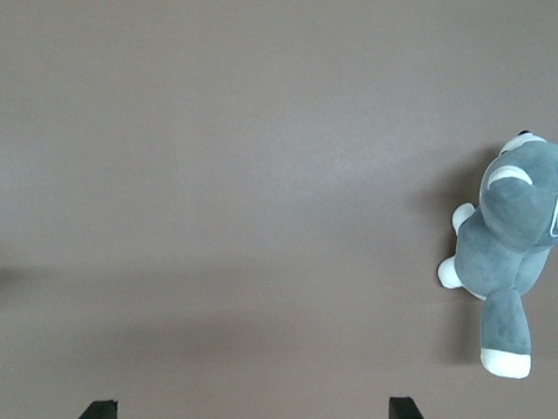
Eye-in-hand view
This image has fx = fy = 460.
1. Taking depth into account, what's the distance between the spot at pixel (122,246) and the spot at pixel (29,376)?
22.0 centimetres
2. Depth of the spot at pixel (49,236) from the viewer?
60.0 centimetres
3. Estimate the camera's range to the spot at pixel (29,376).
60.3 centimetres
